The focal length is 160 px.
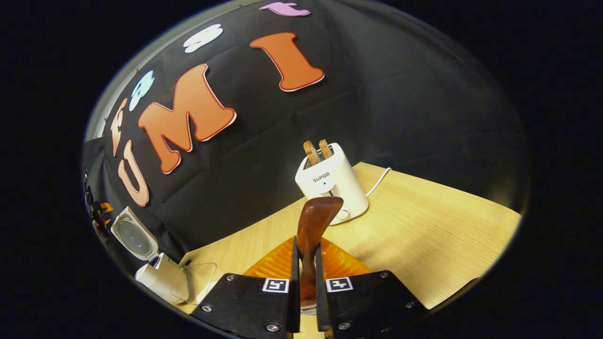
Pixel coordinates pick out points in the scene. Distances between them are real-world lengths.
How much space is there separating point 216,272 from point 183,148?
54.0 cm

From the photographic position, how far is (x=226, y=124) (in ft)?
1.48

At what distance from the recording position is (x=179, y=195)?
18.64 inches

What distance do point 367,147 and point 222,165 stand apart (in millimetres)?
615

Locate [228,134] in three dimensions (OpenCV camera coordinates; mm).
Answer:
(-258, -151, 465)

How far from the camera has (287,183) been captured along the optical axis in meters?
0.60

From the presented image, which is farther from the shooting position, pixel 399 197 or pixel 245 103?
pixel 245 103

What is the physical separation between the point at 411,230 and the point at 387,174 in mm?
290

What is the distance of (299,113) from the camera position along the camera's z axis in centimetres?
50.9

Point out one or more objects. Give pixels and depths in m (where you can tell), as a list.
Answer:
- wooden spoon (314, 230): 0.101 m
- rice cooker (155, 278)
- bench (424, 235)
- white toaster (332, 183): 0.339 m
- white cord (379, 181)

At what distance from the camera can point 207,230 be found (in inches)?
22.41

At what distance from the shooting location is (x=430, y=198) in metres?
0.28

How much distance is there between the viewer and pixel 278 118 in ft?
1.63

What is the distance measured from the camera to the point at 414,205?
297 mm

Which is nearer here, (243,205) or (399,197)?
(399,197)

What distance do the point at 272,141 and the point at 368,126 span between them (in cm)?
42.1

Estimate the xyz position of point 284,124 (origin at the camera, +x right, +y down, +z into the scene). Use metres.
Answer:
(-0.064, -0.197, 0.511)

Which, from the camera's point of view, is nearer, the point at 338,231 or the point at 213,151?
the point at 338,231
